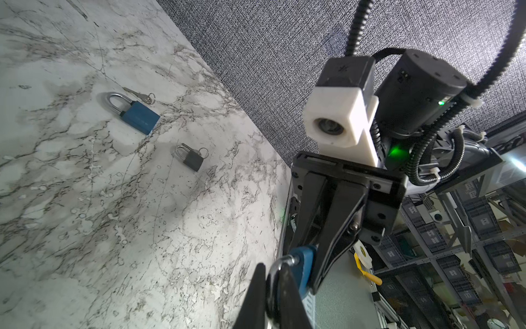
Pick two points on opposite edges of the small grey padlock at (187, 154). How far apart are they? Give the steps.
Physical size ≈ 5.5 cm
Edges: (175, 146), (201, 164)
Size in the image = √((201 - 175)² + (164 - 146)²) = 32 px
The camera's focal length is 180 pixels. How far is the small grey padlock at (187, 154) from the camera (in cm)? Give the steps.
Distance = focal length × physical size / size in the image = 180 × 5.5 / 32 = 30.9 cm
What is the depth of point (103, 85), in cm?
28.1
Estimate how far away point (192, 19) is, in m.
0.598
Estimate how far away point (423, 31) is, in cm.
51.1
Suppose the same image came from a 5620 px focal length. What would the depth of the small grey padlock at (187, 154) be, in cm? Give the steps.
Distance = focal length × physical size / size in the image = 5620 × 5.5 / 32 = 965.9 cm
